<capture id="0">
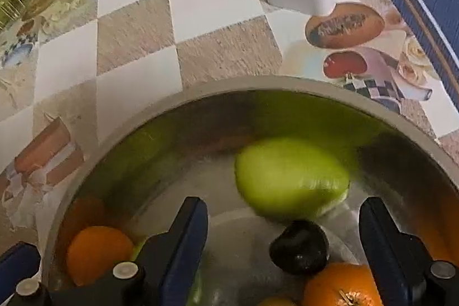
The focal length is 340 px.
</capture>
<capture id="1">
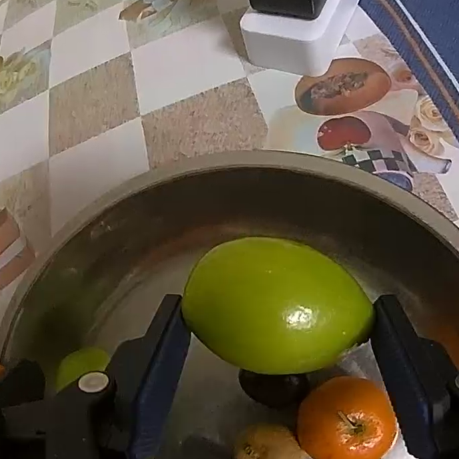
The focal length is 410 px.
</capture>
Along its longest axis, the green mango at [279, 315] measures 5.2 centimeters.
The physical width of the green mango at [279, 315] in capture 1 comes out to 3.6 centimeters.
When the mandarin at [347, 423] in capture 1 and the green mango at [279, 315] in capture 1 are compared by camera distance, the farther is the mandarin.
